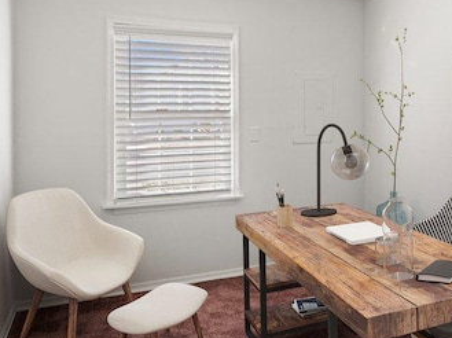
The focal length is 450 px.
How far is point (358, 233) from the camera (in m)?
2.262
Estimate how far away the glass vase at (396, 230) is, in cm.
192.7
